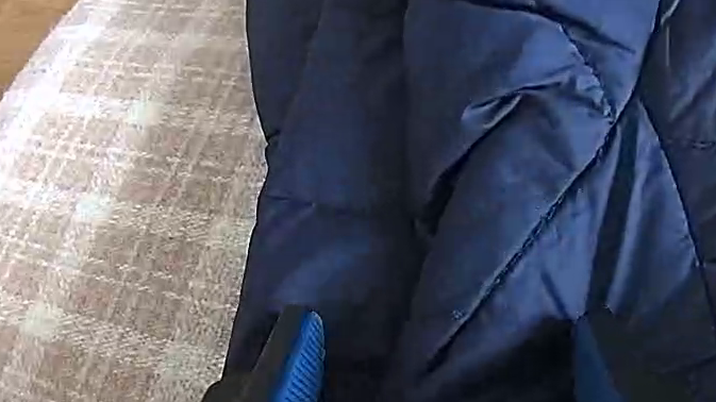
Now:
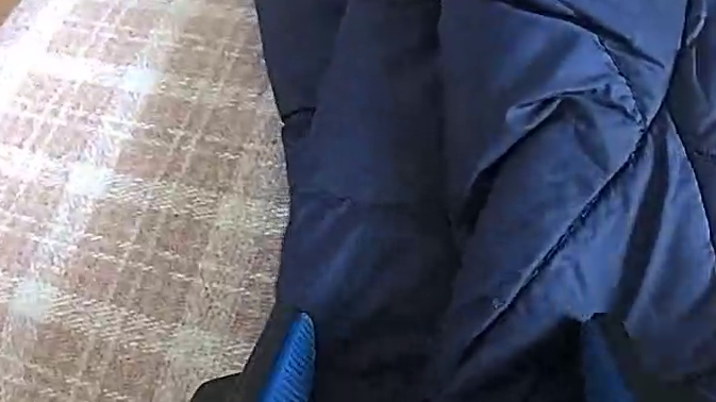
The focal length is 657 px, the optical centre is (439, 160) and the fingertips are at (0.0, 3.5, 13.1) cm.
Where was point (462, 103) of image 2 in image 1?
[423, 105]
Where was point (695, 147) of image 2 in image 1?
[667, 133]
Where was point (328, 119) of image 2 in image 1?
[296, 129]
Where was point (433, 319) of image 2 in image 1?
[389, 328]
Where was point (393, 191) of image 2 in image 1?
[359, 197]
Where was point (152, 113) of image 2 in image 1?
[153, 142]
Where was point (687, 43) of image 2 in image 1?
[661, 22]
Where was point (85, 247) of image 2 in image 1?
[88, 270]
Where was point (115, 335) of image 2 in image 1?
[112, 351]
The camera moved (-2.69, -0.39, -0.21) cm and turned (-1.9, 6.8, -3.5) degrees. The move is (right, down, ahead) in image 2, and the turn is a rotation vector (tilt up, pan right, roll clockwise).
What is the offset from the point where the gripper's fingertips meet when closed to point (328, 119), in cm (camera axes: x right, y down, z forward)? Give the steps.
Same point in image 1: (296, 129)
Lens distortion: small
With the camera's turn undone = (296, 129) rotated by (1.9, -6.8, 3.5) degrees = (214, 94)
Shift in x = 214 - 328 = -114 px
Pixels from centre = 214 - 439 = -225 px
Depth = (focal length * move right - pixels from centre * move ahead) / shift = (657 * (-2.69) - (-225) * (-0.21)) / (-114) = (-1767.33 - 47.25) / (-114) = -1814.58 / (-114) = 15.9 cm
Right of the camera = (x - centre x) * depth / focal length = (328 - 439) * 15.9 / 657 = -2.7 cm
Down from the camera = (y - centre y) * depth / focal length = (119 - 160) * 15.9 / 657 = -1.0 cm
From the fingertips = (right, down, depth) - fingertips = (-2.7, -1.0, 15.9) - (0.0, 3.5, 13.1) = (-2.7, -4.5, 2.8) cm
Is that point where the fingertips would close? no
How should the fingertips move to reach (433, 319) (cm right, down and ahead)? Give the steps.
Same point in image 1: (389, 328)
Lens distortion: small
With the camera's turn undone = (389, 328) rotated by (1.9, -6.8, 3.5) degrees = (301, 302)
Shift in x = 301 - 433 = -132 px
Pixels from centre = 301 - 439 = -138 px
Depth = (focal length * move right - pixels from centre * move ahead) / shift = (657 * (-2.69) - (-138) * (-0.21)) / (-132) = (-1767.33 - 28.98) / (-132) = -1796.31 / (-132) = 13.6 cm
Right of the camera = (x - centre x) * depth / focal length = (433 - 439) * 13.6 / 657 = -0.1 cm
Down from the camera = (y - centre y) * depth / focal length = (319 - 160) * 13.6 / 657 = 3.3 cm
From the fingertips = (right, down, depth) - fingertips = (-0.1, 3.3, 13.6) - (0.0, 3.5, 13.1) = (-0.1, -0.2, 0.5) cm
Is that point where the fingertips would close? maybe
